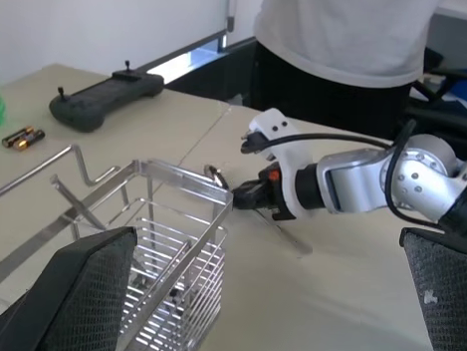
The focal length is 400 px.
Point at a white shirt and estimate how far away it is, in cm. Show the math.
Location: (352, 21)
Endpoints: (255, 28), (426, 28)
Size in pixels = 426 - 255 = 171 px
Physical size ≈ 35.8 cm
Depth = focal length · physical size / size in pixels = 400 · 35.8 / 171 = 83.7 cm
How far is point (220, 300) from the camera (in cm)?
36.3
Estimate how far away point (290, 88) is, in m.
0.907
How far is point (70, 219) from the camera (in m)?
0.242
